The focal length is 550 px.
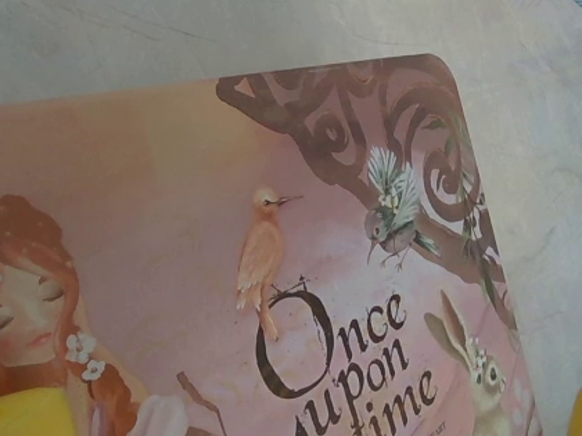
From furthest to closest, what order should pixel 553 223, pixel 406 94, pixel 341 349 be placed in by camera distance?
pixel 553 223
pixel 406 94
pixel 341 349

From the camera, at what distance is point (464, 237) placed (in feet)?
0.648

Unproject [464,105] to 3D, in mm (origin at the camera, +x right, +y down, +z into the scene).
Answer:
(121, -78, 373)

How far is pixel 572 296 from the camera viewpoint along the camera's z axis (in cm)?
45.5

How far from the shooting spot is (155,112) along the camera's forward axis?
11.9 cm

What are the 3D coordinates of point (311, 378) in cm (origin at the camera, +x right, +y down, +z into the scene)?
(0.5, 4.2, 14.1)

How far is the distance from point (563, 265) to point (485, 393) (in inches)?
11.94

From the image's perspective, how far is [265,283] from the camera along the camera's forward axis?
134mm

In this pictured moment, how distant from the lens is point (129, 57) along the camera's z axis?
0.212 m

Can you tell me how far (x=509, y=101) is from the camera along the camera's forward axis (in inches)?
16.45

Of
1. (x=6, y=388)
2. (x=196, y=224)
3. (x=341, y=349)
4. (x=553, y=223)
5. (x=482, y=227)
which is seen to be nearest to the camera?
(x=6, y=388)

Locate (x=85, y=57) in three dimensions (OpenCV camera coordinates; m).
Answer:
(-0.075, -0.059, 0.201)

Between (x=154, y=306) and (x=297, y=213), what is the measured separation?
47 mm

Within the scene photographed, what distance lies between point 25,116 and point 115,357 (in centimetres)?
4.9

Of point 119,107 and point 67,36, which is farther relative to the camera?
point 67,36

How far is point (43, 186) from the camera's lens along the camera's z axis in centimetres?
10.3

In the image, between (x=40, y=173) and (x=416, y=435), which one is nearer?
(x=40, y=173)

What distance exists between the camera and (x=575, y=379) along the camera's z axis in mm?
441

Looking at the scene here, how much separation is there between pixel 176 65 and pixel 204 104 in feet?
0.354

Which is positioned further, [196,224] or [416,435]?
[416,435]

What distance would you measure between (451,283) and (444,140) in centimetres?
5.2

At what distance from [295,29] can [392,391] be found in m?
0.186

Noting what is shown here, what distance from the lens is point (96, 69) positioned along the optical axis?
20.3 cm
